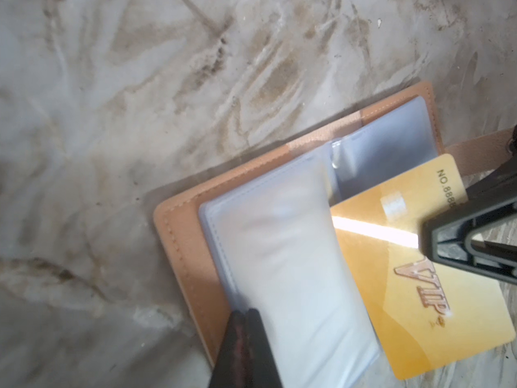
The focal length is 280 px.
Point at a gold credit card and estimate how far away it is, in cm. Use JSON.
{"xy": [438, 309], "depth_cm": 12.2}
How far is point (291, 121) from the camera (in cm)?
11.6
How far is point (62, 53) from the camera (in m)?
0.079
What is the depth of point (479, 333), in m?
0.121
